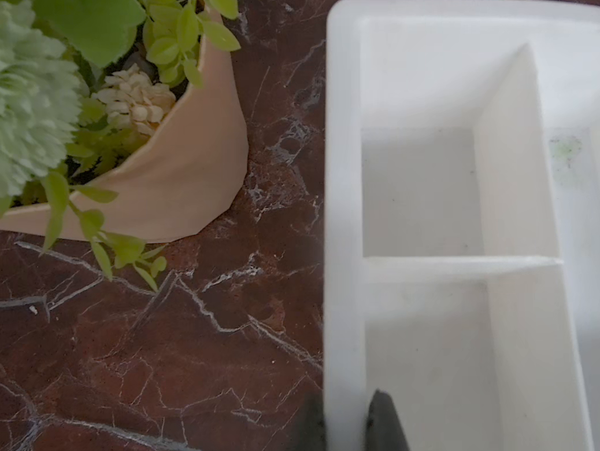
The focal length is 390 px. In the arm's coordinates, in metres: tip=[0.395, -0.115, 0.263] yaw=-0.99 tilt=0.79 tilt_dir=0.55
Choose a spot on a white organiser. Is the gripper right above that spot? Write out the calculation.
White organiser: pixel (339, 209)
Going straight down, the gripper lands at: (349, 413)
Error right in the image ~ -0.002 m
Error up in the image ~ 0.047 m
Image right, in the arm's axes = (cos(yaw), sin(yaw)) = (cos(-0.99), sin(-0.99)) = (0.549, -0.836)
Image up, in the arm's axes = (-sin(yaw), cos(yaw)) = (0.836, 0.549)
Move = error right * image right + error up * image up = -0.002 * (0.549, -0.836) + 0.047 * (0.836, 0.549) = (0.038, 0.027) m
Goal = tip + move = (0.395, -0.115) + (0.038, 0.027) = (0.433, -0.088) m
Distance to move = sqrt(0.038**2 + 0.027**2) = 0.047 m
Lined up (within 0.02 m)? 0.047 >= 0.02, so no
